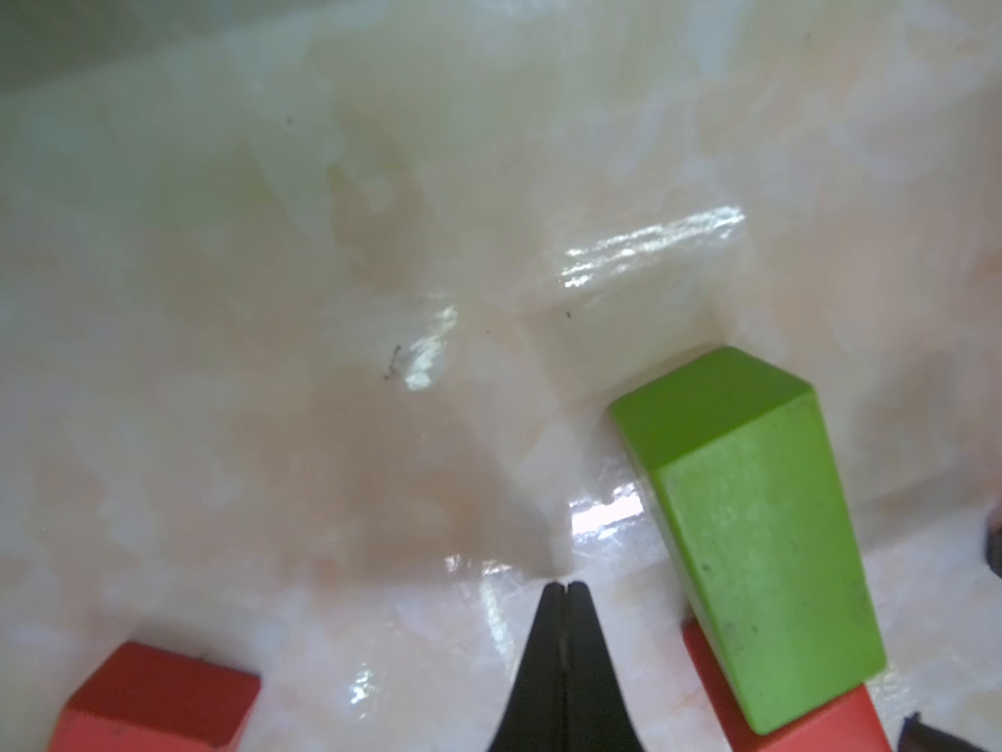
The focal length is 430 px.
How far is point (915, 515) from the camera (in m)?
0.114
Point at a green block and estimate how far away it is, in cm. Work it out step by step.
Pixel: (722, 427)
Edge pixels: (678, 568), (843, 499)
Size in pixels = sqrt((843 - 678)**2 + (568 - 499)**2) = 179 px
Actual size ~ 3.1 cm
Distance from the camera = focal length * actual size / size in pixels = 430 * 3.1 / 179 = 7.4 cm
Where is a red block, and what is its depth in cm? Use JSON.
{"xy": [158, 702], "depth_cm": 8.7}
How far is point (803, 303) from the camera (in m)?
0.096
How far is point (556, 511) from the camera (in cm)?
10.0
